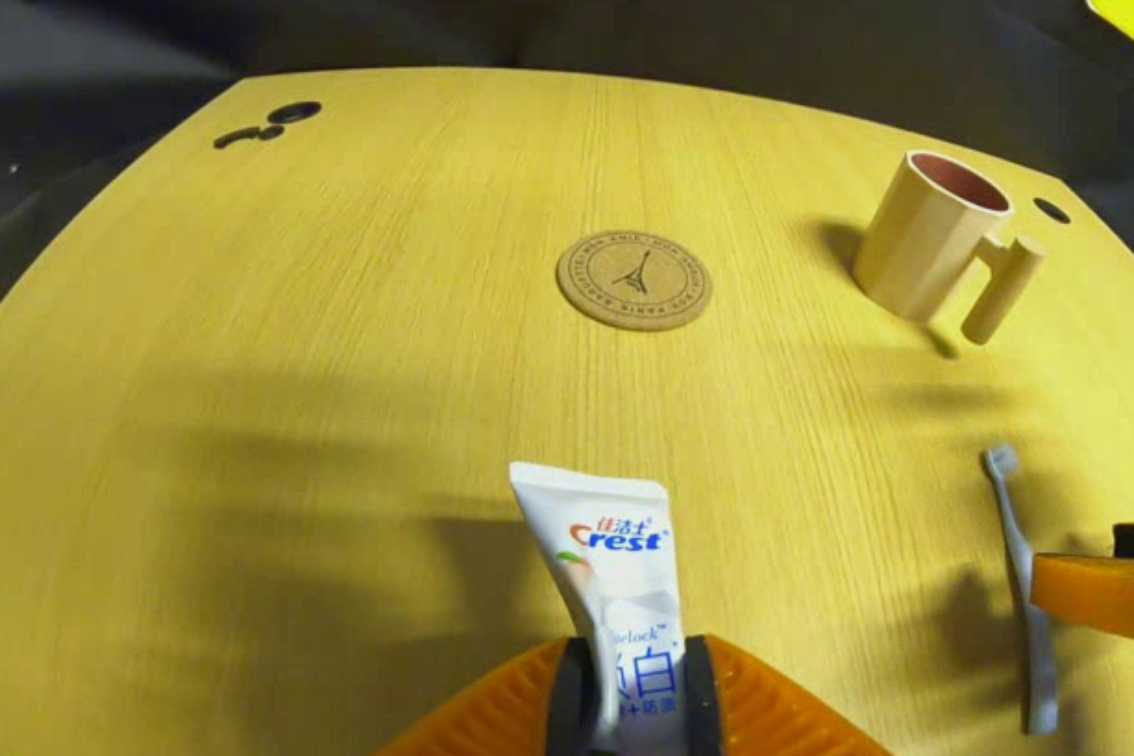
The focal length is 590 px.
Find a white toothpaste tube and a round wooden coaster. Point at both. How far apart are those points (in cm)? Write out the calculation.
White toothpaste tube: at (598, 518), depth ~ 14.3 cm
Round wooden coaster: at (631, 278), depth ~ 34.0 cm
Difference across the image ~ 11.0 cm
Depth difference = 34.0 - 14.3 = 19.7 cm
Straight-line distance = sqrt(difference across the image**2 + depth difference**2) = sqrt(11.0**2 + 19.7**2) = 22.6 cm
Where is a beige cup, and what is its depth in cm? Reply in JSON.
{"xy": [944, 209], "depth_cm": 30.4}
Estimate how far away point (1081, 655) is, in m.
0.22
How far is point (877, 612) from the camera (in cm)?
23.2
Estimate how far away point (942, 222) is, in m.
0.31
